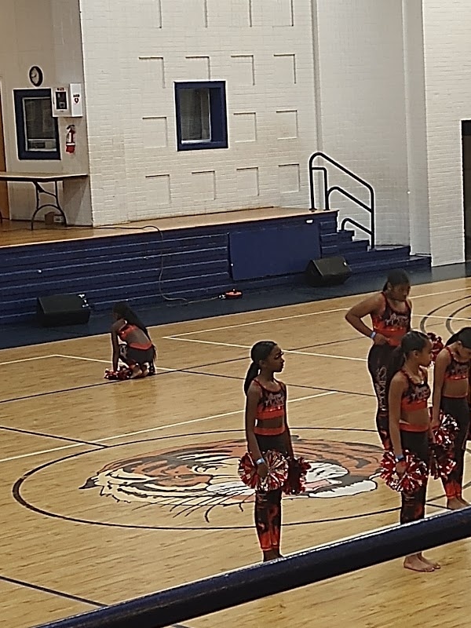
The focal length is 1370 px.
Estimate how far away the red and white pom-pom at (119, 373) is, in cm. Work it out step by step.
Opposite edges: (104, 377), (132, 371)
True size ~ 30.0 cm
Apparent size = sqrt((132 - 104)**2 + (377 - 371)**2) = 29 px
Depth = focal length * true size / apparent size = 1370 * 30.0 / 29 = 1417.2 cm
